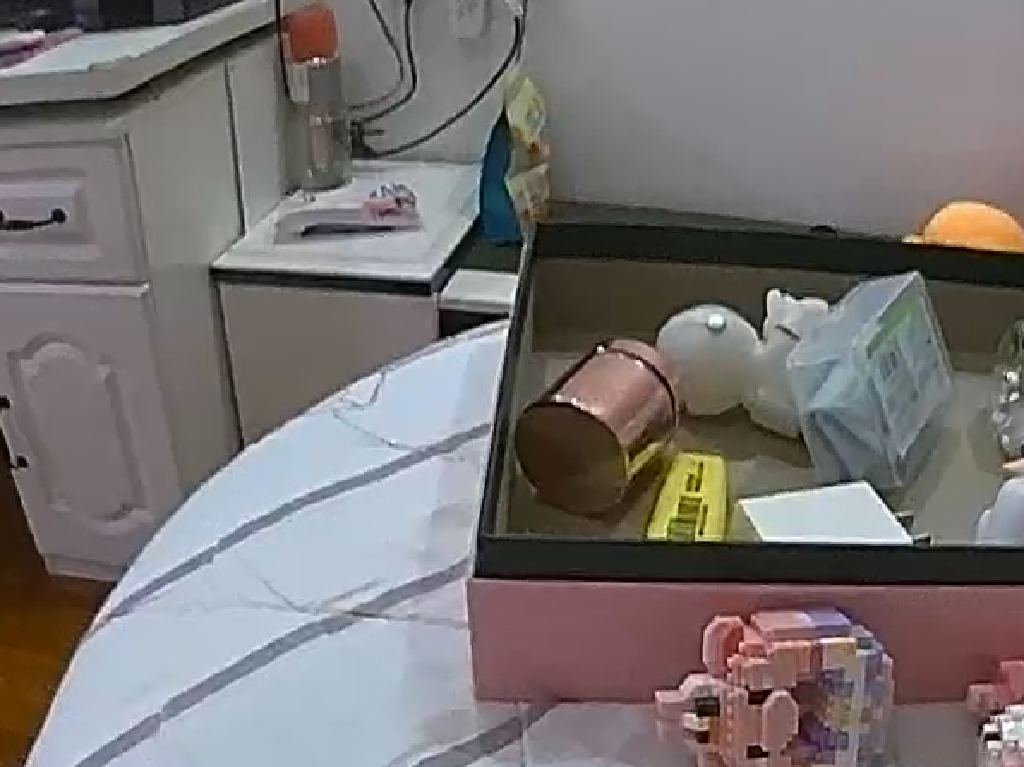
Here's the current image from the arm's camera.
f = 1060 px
**If paint floods the photo upward from the bottom, does the yellow bar stay clear of it longer than the white round toy?**
no

**Would pulling the yellow bar to the left bring it closer to the centre of the photo?**
yes

**Suppose a toy car drives from the yellow bar straight to the photo's left side. Does it have to cross the middle of the photo?**
yes

